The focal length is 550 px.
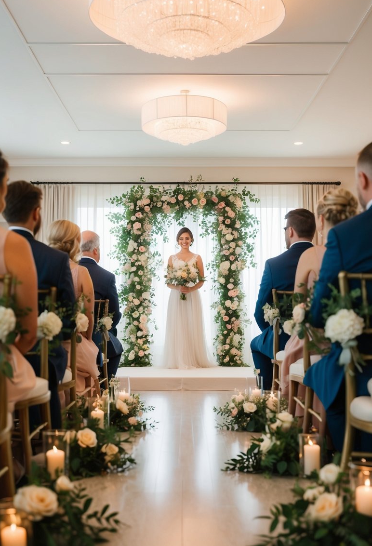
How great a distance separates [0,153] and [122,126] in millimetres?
5380

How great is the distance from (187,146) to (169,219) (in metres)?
1.34

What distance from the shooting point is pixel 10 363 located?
2242 millimetres

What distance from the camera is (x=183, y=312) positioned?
8.38 meters

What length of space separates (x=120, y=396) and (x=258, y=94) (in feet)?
12.6

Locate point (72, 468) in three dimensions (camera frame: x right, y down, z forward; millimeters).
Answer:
(-619, 1060, 2959)

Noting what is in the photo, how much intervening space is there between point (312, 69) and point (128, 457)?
4.17 metres

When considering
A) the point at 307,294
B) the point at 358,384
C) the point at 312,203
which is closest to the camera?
the point at 358,384

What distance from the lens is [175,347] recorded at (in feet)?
27.5

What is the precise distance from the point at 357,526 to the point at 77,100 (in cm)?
571

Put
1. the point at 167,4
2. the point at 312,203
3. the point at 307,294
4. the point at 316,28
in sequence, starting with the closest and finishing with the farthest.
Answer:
1. the point at 307,294
2. the point at 167,4
3. the point at 316,28
4. the point at 312,203

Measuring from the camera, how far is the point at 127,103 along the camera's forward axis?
6.62 metres

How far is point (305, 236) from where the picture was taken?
4.66 meters

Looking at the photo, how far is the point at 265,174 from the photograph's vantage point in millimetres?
9557

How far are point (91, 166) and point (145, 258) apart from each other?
76.3 inches

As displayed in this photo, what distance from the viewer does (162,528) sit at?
2447mm

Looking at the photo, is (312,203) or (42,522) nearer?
(42,522)

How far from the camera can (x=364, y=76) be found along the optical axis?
575cm

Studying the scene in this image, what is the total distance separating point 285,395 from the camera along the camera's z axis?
4584 millimetres

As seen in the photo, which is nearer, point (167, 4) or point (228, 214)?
point (167, 4)

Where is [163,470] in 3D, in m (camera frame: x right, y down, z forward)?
(-0.14, 1.23, 3.40)

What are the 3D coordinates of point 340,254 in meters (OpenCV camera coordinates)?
(0.73, -0.09, 2.60)

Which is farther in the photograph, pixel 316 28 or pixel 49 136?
pixel 49 136
